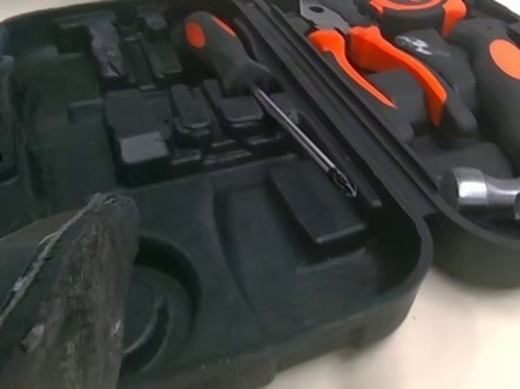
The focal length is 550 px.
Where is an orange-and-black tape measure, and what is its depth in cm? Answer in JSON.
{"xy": [402, 3], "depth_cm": 33.1}
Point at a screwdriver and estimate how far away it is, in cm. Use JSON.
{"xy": [212, 41], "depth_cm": 29.2}
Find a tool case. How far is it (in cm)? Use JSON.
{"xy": [262, 273], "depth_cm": 19.4}
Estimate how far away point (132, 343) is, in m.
0.160
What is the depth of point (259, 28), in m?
0.300
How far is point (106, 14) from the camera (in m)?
0.318
